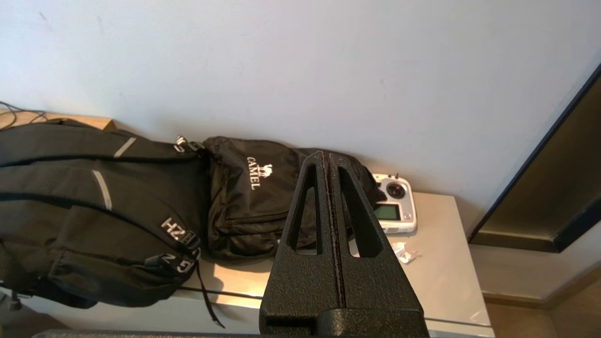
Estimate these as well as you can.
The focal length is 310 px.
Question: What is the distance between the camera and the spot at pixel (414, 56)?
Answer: 56.7 centimeters

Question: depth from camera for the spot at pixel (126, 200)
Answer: 50.5 centimeters

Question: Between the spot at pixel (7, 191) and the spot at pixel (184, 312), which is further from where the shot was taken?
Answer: The spot at pixel (184, 312)

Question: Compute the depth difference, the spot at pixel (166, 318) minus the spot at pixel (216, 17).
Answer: 15.7 centimeters

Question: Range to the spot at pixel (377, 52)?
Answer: 56.9 centimeters

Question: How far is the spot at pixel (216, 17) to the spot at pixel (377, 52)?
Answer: 30.8 centimeters

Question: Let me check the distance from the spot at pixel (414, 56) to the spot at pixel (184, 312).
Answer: 71.1 centimeters

